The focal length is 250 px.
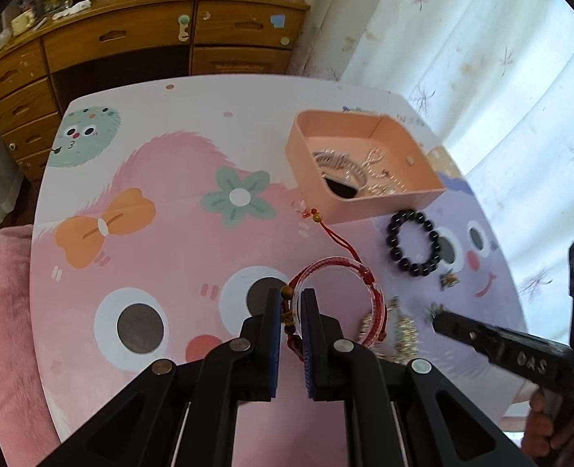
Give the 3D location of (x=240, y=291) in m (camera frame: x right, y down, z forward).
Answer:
(-0.038, 0.047, 0.202)

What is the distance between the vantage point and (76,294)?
15.6 centimetres

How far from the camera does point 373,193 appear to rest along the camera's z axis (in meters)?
0.286

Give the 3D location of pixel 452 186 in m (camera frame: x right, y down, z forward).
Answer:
(0.290, -0.083, 0.368)

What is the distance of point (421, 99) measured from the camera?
44.1 centimetres

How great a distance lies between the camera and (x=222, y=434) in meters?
0.044

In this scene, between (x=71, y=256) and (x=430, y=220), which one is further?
(x=430, y=220)

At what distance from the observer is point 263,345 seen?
0.264 feet

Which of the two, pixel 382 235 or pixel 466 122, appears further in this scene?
pixel 466 122

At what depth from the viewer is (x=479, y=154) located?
1.160ft

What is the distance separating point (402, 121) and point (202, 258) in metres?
0.433

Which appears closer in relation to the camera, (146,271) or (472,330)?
(472,330)

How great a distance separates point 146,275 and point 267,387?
0.535 feet

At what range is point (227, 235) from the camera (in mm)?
221

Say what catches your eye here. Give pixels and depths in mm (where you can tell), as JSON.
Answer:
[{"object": "curtain", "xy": [493, 58]}, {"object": "pink tray", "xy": [308, 168], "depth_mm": 238}, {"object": "black bead bracelet", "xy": [413, 242]}, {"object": "clear bangle", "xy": [341, 267]}]

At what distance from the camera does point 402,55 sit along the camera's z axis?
422 mm

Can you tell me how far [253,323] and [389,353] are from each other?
0.581 feet

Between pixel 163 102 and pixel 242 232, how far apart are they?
22.0cm
